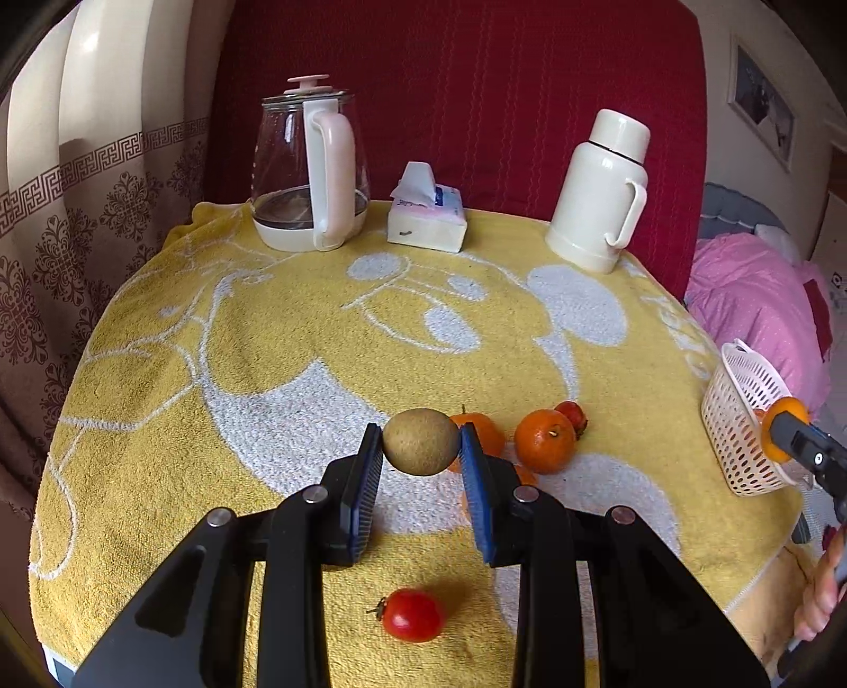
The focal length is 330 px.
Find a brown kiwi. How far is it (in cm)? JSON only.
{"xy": [419, 440], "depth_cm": 10.9}
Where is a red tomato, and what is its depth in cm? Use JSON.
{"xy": [410, 615], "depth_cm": 10.4}
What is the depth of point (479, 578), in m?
0.138
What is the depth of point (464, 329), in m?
0.280
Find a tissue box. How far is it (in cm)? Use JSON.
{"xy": [439, 225], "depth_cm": 36.4}
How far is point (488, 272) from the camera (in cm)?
35.2
